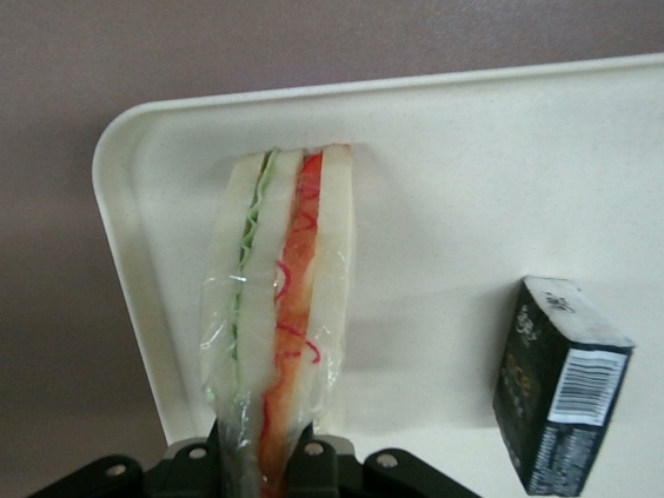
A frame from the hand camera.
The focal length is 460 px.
Prompt: Figure out whether the spot at (108, 176) or the spot at (99, 483) is nearer the camera. Tell me briefly.
Response: The nearer one is the spot at (99, 483).

Prompt: Is the spot at (204, 263) at a shallower depth than the spot at (10, 460)?
Response: Yes

Prompt: Quick one: depth of the spot at (622, 256)? Report lengths in centimetres. Tell me briefly.
Response: Maybe 20.6cm.

